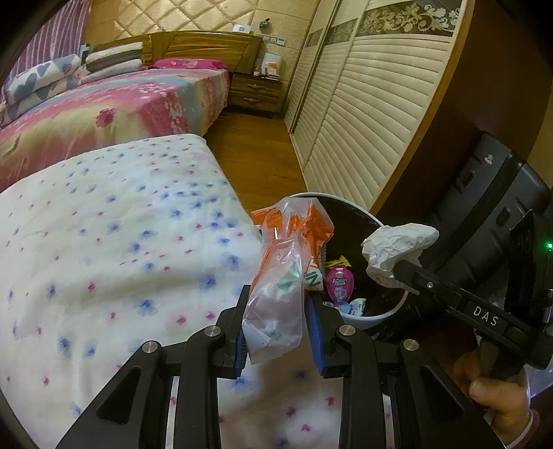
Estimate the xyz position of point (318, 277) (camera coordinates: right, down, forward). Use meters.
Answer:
(0.019, 0.020, 0.105)

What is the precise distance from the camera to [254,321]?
0.272 feet

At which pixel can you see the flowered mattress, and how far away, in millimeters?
(114, 249), 143 millimeters

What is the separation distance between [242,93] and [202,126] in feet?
3.799

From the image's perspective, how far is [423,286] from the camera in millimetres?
134

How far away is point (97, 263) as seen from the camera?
0.128m

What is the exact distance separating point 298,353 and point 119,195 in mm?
234

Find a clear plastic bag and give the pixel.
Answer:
(280, 283)

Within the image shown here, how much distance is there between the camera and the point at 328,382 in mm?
122

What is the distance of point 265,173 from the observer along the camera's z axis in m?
1.219

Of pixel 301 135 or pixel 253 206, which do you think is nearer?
pixel 253 206

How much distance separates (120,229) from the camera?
0.157 metres

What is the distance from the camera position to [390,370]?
0.061 meters

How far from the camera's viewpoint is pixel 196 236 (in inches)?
7.06

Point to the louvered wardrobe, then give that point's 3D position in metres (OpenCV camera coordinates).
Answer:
[362, 131], at (0.315, -0.405, 0.699)

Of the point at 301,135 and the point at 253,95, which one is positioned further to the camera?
the point at 253,95

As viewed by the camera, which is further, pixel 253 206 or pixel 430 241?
pixel 253 206

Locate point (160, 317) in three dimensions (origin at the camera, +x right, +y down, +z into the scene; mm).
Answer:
(-83, 56, 123)

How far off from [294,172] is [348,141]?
56.4cm

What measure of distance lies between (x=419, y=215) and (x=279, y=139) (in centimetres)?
144.5
